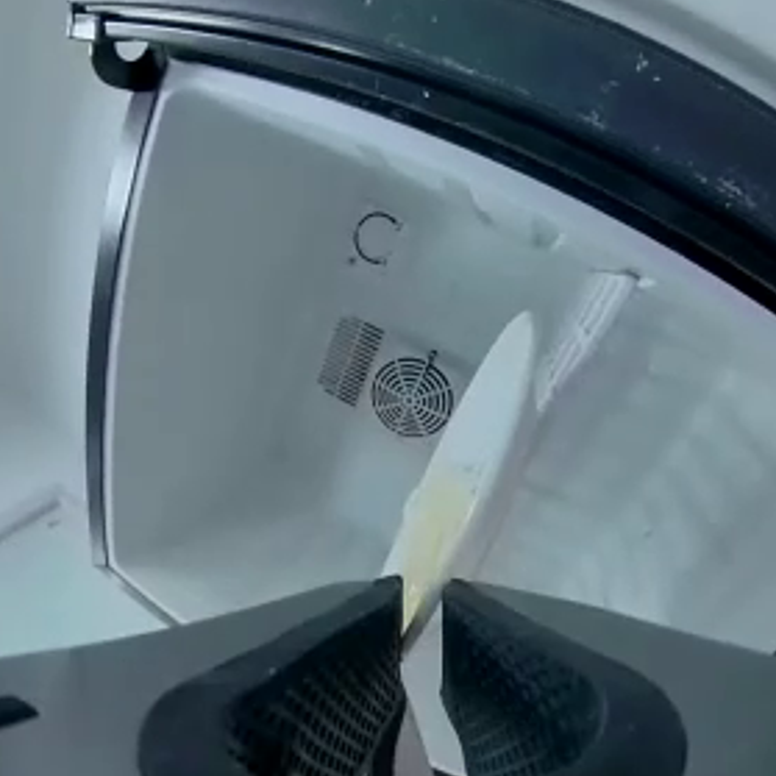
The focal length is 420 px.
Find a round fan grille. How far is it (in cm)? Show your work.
Pixel: (410, 390)
Edge pixels: (411, 357), (411, 435)
Size in the image = 435 - 357 = 78 px
Real size ≈ 7.8 cm
Distance from the camera = focal length × real size / size in the image = 420 × 7.8 / 78 = 42.0 cm
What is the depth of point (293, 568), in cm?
37.6
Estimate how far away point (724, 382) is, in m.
0.32
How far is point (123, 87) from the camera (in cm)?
15.7
